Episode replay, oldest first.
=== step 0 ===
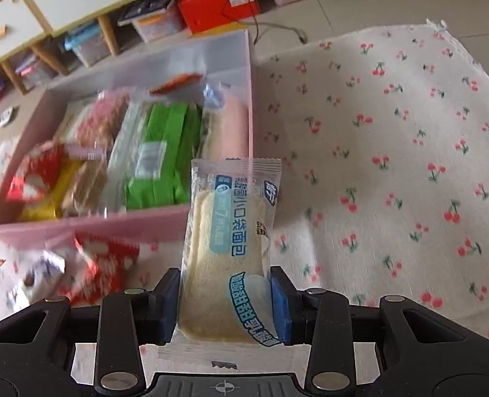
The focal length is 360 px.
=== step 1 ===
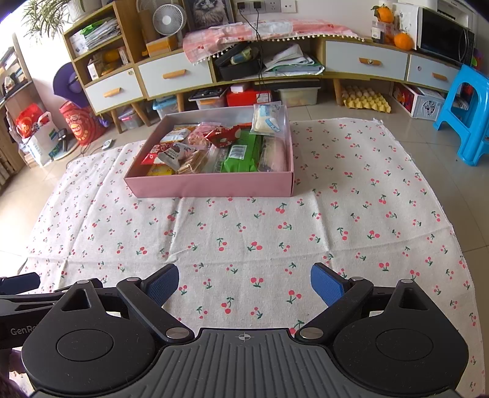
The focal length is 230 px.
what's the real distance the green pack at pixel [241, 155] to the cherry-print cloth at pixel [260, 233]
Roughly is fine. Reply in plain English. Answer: It comes to 11 centimeters.
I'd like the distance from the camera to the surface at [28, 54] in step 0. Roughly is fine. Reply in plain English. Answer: Close to 107 centimeters.
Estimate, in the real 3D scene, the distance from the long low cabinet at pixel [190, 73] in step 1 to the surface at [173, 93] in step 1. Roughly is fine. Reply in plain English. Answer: The distance is about 14 centimeters.
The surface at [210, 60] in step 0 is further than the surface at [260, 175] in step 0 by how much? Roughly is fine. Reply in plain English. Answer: Approximately 20 centimeters.
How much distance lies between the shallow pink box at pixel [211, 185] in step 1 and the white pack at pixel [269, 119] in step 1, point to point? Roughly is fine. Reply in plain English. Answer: That's roughly 14 centimeters.
